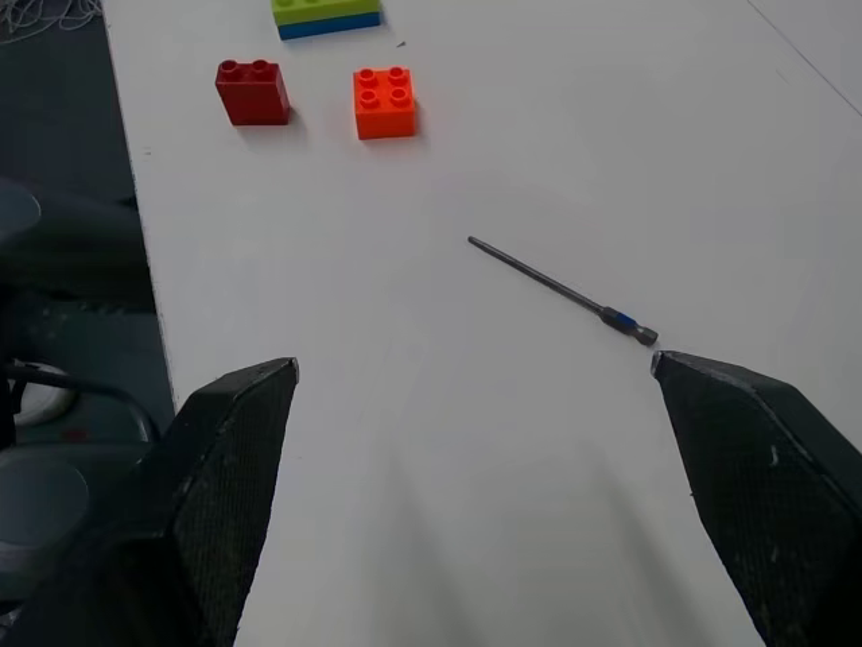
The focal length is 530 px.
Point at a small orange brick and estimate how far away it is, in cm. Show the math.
Pixel: (384, 104)
Edge pixels: (382, 70), (387, 136)
Size in the image = √((387 − 382)² + (136 − 70)²) = 66 px
Actual size ≈ 3.6 cm
Distance = focal length × actual size ÷ size in the image = 530 × 3.6 ÷ 66 = 28.9 cm
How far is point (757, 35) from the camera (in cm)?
34.0
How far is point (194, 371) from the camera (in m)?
0.233
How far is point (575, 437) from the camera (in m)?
0.213
